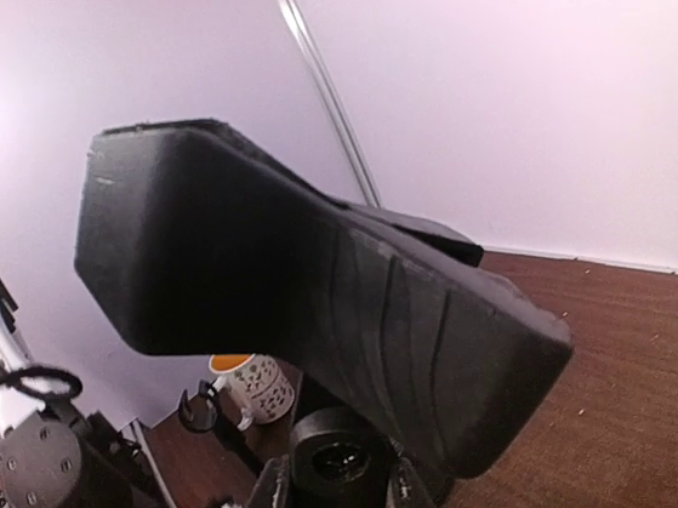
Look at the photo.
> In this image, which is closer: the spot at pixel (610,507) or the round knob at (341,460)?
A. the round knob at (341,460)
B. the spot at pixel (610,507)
A.
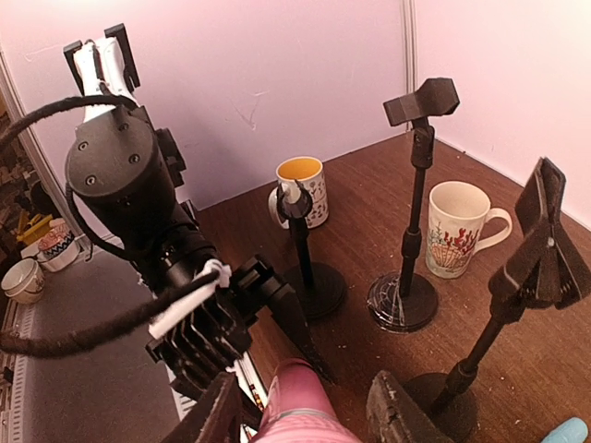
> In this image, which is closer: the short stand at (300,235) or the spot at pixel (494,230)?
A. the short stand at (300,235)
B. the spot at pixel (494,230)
A.
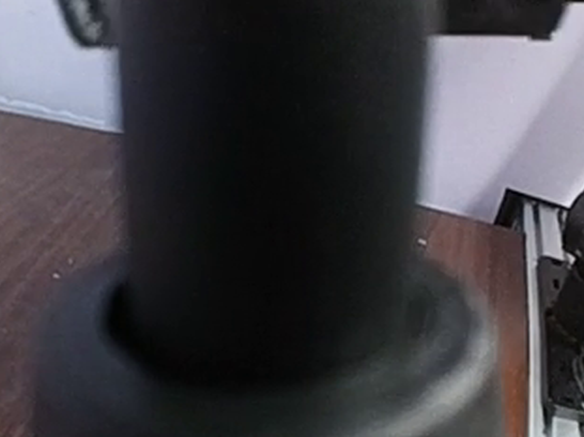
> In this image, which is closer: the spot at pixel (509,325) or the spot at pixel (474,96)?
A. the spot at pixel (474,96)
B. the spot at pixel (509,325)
B.
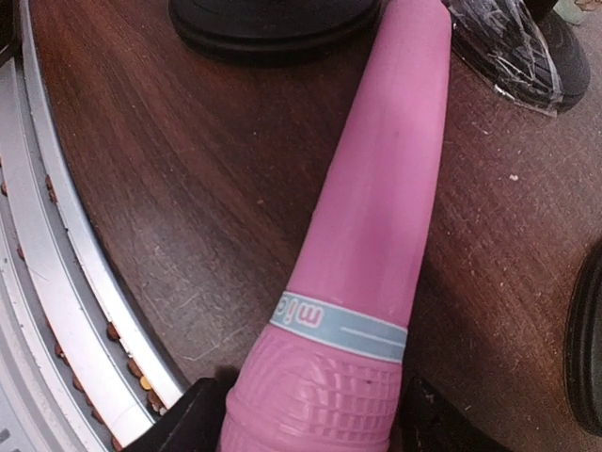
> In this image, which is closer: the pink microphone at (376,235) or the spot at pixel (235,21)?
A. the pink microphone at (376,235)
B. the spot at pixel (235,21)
A.
